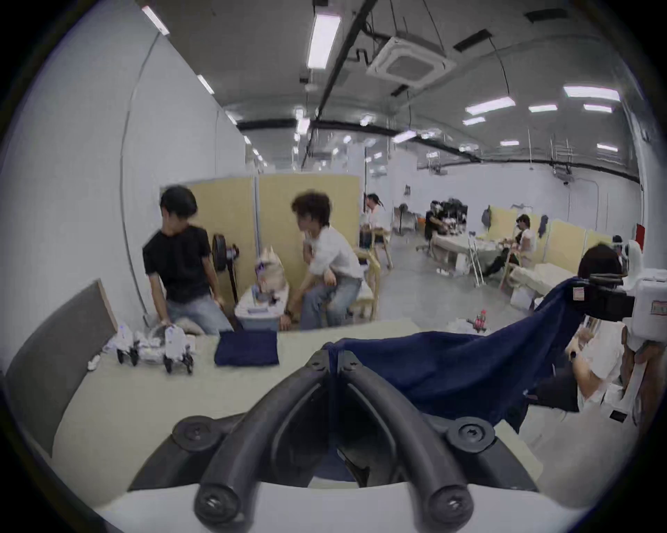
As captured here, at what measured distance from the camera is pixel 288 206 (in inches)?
69.53

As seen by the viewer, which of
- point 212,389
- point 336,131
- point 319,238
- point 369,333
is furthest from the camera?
point 336,131

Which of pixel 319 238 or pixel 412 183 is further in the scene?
pixel 412 183

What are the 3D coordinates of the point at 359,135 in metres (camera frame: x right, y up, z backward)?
(0.931, 4.713, -6.001)

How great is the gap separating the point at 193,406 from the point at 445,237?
4.66 metres

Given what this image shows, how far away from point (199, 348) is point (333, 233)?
3.730 feet

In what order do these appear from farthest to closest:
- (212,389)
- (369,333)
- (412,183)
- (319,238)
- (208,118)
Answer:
(412,183) → (208,118) → (319,238) → (369,333) → (212,389)

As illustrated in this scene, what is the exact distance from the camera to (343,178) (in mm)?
1727

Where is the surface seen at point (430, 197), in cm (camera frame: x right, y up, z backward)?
(396.8, 286.0, -714.7)

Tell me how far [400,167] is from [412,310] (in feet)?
21.06

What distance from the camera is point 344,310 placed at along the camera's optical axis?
1.36 metres

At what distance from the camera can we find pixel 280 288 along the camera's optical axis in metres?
1.82

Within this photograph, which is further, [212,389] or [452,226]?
[452,226]

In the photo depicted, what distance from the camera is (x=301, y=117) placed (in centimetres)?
496.2

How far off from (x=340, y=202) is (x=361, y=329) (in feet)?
3.96

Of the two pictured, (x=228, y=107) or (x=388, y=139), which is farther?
(x=388, y=139)

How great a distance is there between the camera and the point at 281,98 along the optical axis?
14.885 feet

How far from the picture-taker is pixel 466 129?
17.997ft

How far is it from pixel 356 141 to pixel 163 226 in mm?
7097

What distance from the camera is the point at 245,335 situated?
86.6 cm

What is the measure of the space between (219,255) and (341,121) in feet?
20.07

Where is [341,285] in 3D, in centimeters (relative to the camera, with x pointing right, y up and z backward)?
(5.9, -13.4, -143.4)

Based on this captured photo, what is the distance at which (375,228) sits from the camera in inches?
124.22
